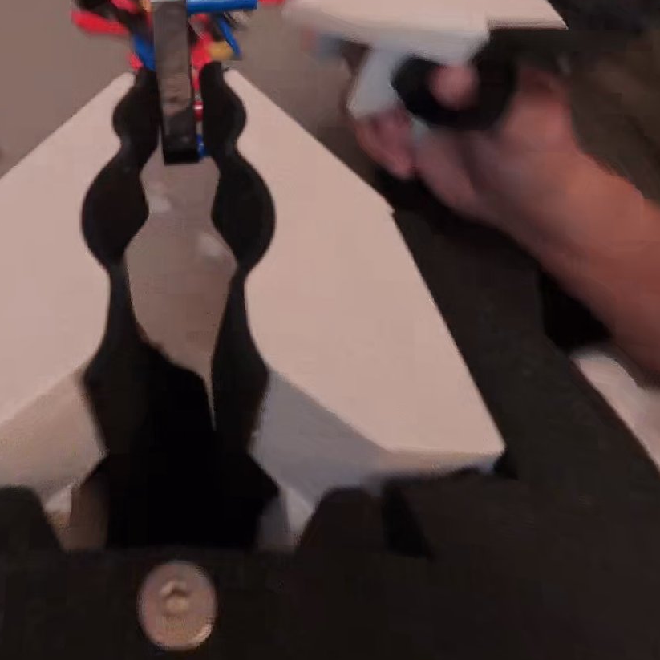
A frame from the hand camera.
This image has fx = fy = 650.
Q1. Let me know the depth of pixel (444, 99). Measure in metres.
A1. That's 0.226 metres.

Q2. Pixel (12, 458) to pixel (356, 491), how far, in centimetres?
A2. Somewhere around 3.4 centimetres.

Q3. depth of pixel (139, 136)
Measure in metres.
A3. 0.110 metres, roughly.

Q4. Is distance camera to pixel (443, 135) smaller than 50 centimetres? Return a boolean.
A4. true

